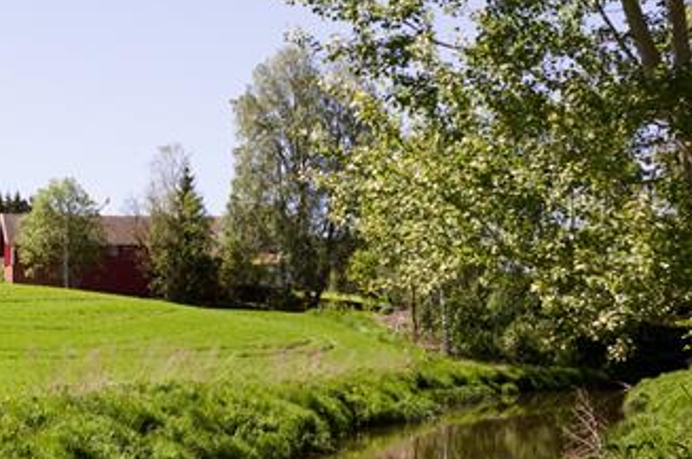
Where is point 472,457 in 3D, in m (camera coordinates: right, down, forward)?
(3.05, 5.59, 29.02)

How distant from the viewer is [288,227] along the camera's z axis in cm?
6960

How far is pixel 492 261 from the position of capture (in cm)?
1521

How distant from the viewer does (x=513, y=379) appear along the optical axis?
159ft

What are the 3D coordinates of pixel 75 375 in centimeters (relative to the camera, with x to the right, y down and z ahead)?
(-730, 395, 3075)

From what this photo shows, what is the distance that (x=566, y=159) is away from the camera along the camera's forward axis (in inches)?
583

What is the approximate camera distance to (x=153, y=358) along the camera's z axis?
3804cm

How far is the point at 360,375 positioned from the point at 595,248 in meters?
24.6

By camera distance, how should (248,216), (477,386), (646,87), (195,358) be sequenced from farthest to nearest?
(248,216)
(477,386)
(195,358)
(646,87)

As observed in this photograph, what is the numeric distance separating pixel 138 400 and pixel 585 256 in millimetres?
13201

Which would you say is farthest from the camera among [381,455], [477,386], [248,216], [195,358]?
[248,216]

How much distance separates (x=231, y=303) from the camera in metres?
74.7

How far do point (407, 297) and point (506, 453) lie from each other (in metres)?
26.5

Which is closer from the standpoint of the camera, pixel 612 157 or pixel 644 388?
pixel 612 157

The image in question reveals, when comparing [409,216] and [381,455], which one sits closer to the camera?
[409,216]

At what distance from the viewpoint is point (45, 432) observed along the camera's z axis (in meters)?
21.4

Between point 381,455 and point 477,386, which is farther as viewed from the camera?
point 477,386

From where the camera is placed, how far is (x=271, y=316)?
211 feet

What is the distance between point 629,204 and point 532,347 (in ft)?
129

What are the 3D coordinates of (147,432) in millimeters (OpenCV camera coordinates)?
(-4174, 4297, 24148)

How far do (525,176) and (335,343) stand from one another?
36716 mm

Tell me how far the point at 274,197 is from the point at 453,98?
5360 centimetres

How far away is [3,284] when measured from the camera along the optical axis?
208ft
